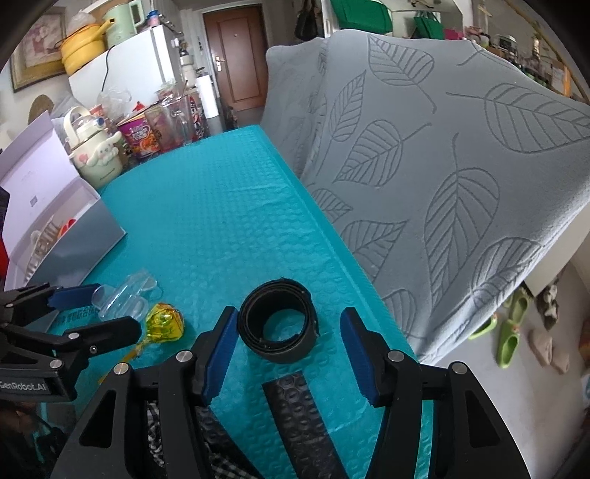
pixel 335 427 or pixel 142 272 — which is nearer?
pixel 335 427

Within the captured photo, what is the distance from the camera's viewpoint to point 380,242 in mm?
286

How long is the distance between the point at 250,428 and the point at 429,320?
0.232m

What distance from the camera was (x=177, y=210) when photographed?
224mm

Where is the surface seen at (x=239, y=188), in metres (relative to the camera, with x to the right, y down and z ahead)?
(-0.052, -0.065, 0.226)

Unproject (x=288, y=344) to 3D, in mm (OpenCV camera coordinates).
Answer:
(-1, 44, 101)

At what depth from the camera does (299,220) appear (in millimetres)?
181

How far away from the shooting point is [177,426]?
0.140ft

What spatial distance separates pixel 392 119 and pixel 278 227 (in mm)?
223

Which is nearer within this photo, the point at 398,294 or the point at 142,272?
the point at 142,272

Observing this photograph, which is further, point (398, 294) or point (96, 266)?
point (398, 294)

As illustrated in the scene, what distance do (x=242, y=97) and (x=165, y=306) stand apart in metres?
4.011

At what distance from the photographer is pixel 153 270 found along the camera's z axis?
176mm

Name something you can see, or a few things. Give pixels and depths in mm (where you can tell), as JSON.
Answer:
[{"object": "black bubble strip", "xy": [306, 416], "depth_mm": 96}, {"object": "black coiled band", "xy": [278, 318]}]

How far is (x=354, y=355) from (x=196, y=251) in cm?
14.9

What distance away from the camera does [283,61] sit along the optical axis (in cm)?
59.3

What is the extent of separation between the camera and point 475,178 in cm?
16.6

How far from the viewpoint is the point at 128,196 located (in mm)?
269
